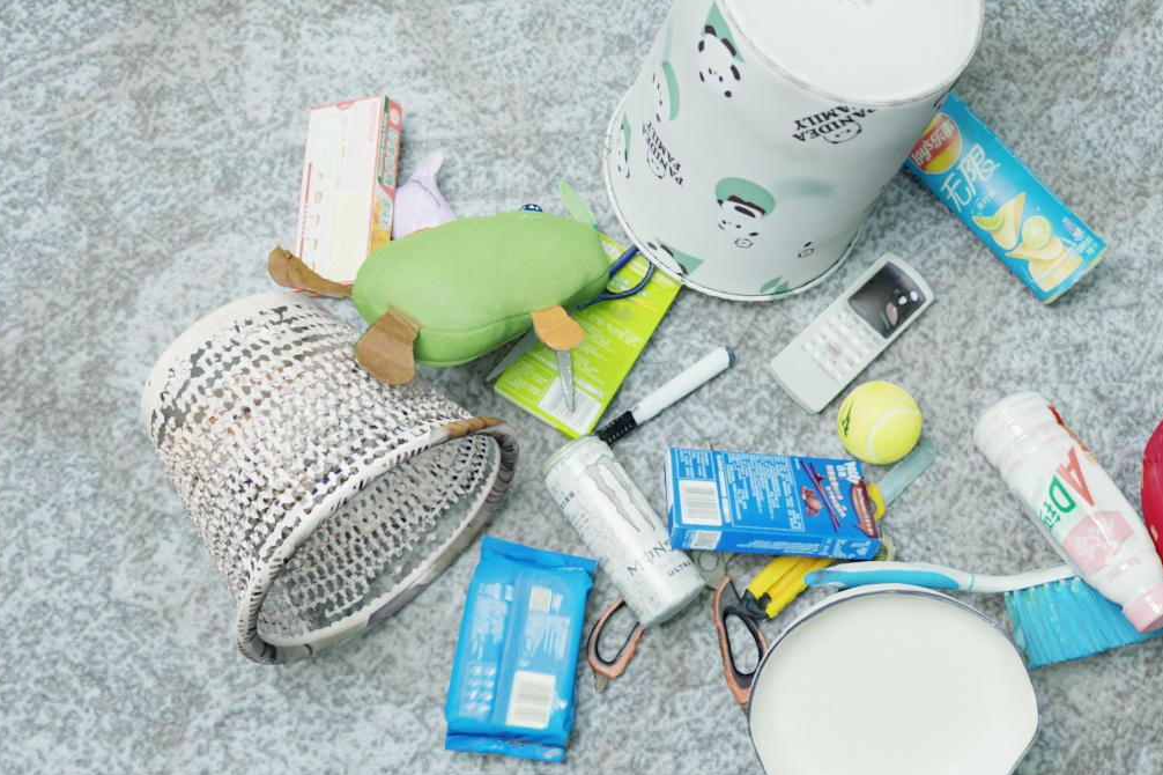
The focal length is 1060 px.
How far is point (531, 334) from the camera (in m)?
0.833
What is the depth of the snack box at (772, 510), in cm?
80.9
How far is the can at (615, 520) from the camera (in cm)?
80.3
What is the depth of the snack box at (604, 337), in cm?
85.5
